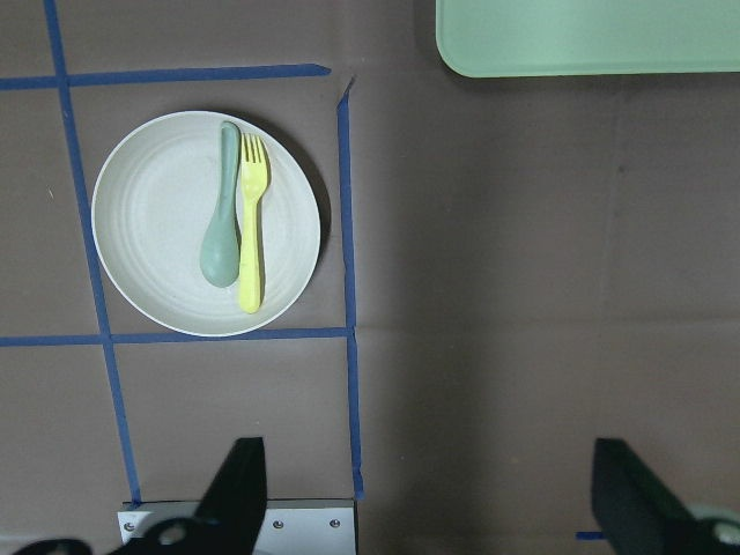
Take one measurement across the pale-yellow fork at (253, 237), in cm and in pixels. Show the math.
True span ≈ 16.1 cm
Endpoints: (253, 312), (255, 135)
Span in the image = sqrt((255 - 253)^2 + (312 - 135)^2) = 177 px
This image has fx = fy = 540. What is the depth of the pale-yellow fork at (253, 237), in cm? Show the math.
Depth = focal length * true span / span in the image = 540 * 16.1 / 177 = 49.1 cm
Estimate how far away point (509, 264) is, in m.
0.506
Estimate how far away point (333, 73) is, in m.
0.459
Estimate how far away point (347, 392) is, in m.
0.547
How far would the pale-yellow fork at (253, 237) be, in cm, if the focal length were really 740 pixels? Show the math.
Depth = focal length * true span / span in the image = 740 * 16.1 / 177 = 67.3 cm
